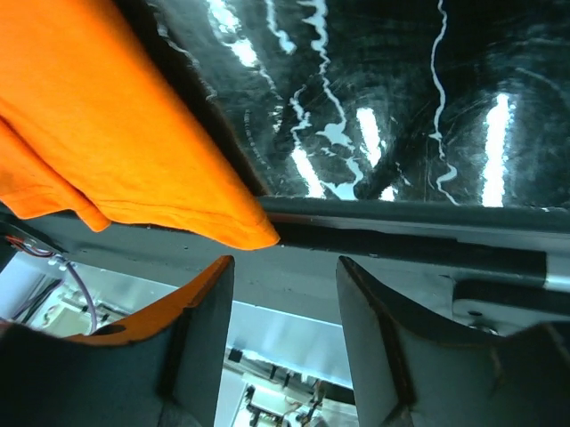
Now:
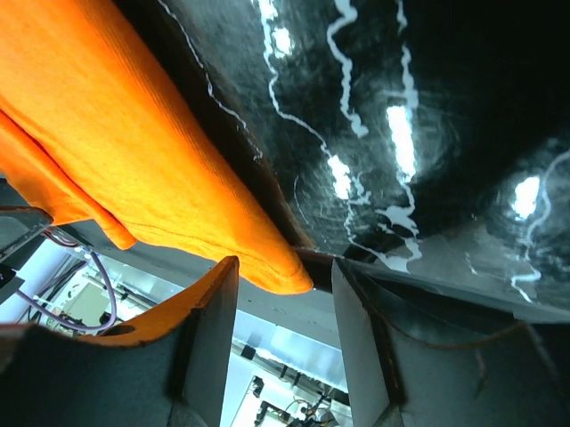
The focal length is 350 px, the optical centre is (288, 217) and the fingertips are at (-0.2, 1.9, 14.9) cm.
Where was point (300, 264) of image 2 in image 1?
[264, 215]
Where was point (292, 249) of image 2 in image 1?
[255, 198]
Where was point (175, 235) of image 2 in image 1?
[147, 206]
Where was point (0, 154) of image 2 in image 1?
out of view
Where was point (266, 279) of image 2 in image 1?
[235, 236]
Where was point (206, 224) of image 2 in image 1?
[174, 186]
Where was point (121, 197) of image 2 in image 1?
[91, 171]
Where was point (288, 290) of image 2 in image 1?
[255, 244]
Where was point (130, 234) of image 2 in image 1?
[103, 215]
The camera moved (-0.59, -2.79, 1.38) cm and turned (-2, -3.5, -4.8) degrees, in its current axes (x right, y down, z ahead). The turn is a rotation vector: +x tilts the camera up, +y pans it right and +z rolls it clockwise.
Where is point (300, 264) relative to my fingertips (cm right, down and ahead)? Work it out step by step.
Same point in image 1: (264, 215)
Lens distortion: small
Corrected for the turn = (264, 215) rotated by (2, 3.5, 4.8) degrees = (286, 202)
Disparity in y = 202 - 264 = -62 px
Pixels from centre = 202 - 217 = -15 px
Depth = (focal length * move down - pixels from centre * move ahead) / disparity = (350 * (-2.79) - (-15) * 1.38) / (-62) = (-976.5 - (-20.7)) / (-62) = -955.8 / (-62) = 15.4 cm
Right of the camera = (x - centre x) * depth / focal length = (300 - 288) * 15.4 / 350 = 0.5 cm
Down from the camera = (y - centre y) * depth / focal length = (264 - 217) * 15.4 / 350 = 2.1 cm
Offset = (right, down, depth) - fingertips = (0.5, 2.1, 15.4) - (-0.2, 1.9, 14.9) = (0.7, 0.2, 0.5) cm
Between the fingers? yes
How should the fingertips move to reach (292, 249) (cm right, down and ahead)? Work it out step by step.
Same point in image 1: (255, 198)
Lens distortion: small
Corrected for the turn = (255, 198) rotated by (2, 3.5, 4.8) degrees = (279, 184)
Disparity in y = 184 - 249 = -65 px
Pixels from centre = 184 - 217 = -33 px
Depth = (focal length * move down - pixels from centre * move ahead) / disparity = (350 * (-2.79) - (-33) * 1.38) / (-65) = (-976.5 - (-45.54)) / (-65) = -930.96 / (-65) = 14.3 cm
Right of the camera = (x - centre x) * depth / focal length = (292 - 288) * 14.3 / 350 = 0.2 cm
Down from the camera = (y - centre y) * depth / focal length = (249 - 217) * 14.3 / 350 = 1.3 cm
Offset = (right, down, depth) - fingertips = (0.2, 1.3, 14.3) - (-0.2, 1.9, 14.9) = (0.4, -0.6, -0.6) cm
Between the fingers? yes
